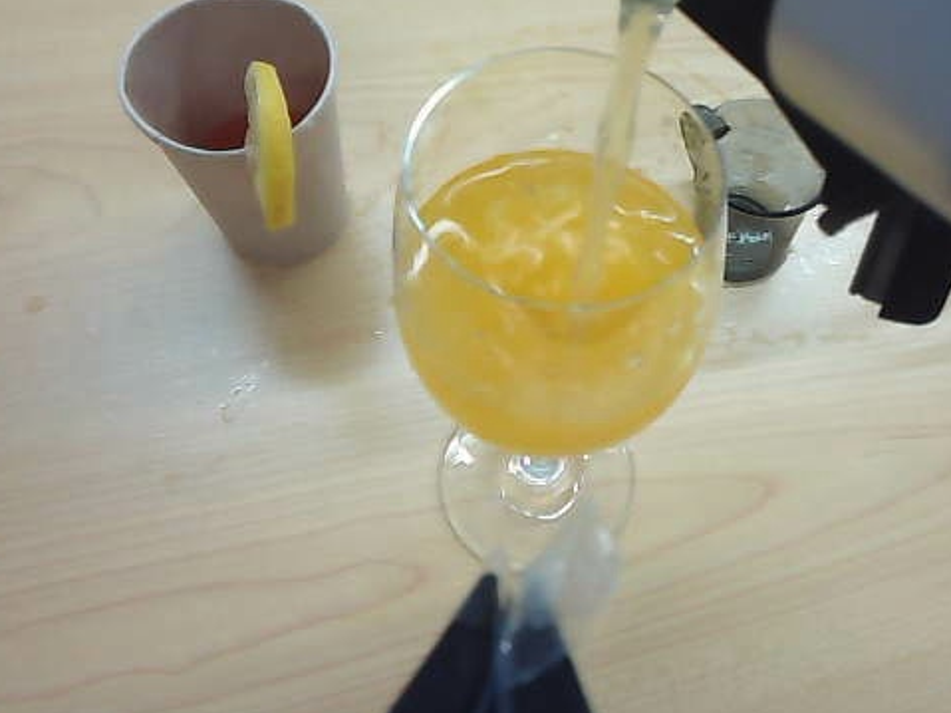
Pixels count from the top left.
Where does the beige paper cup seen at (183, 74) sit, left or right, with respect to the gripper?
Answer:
left
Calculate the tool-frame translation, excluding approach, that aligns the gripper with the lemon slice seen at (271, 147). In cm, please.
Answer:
left by 9.0 cm; down by 2.5 cm
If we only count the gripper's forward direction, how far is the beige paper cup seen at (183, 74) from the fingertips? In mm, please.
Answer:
268 mm
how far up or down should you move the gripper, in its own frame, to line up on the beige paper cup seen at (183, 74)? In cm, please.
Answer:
down by 2.9 cm
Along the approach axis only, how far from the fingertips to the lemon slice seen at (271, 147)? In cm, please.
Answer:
18.7 cm
